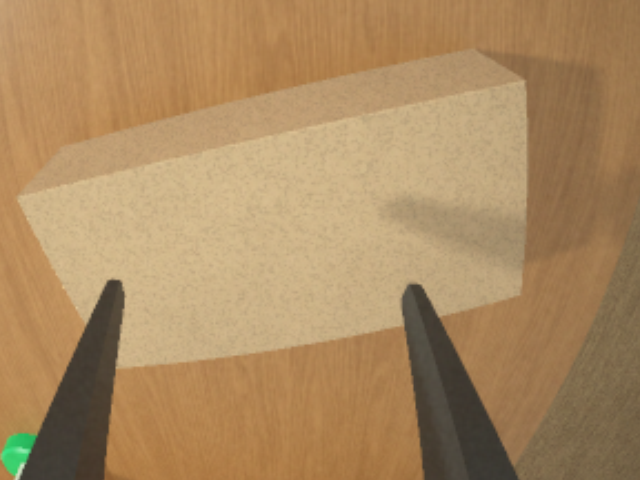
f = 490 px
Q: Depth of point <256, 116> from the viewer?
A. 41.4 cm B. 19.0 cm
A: B. 19.0 cm
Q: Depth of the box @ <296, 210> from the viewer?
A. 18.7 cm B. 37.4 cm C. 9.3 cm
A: A. 18.7 cm
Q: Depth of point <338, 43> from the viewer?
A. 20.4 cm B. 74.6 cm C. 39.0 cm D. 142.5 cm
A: A. 20.4 cm
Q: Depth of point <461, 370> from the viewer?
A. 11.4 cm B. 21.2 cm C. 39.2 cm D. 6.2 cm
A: A. 11.4 cm
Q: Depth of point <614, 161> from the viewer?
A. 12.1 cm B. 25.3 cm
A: B. 25.3 cm
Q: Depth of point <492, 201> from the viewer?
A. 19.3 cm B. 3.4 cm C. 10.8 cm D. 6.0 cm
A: A. 19.3 cm
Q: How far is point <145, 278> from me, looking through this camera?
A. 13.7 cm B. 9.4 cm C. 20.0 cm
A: C. 20.0 cm
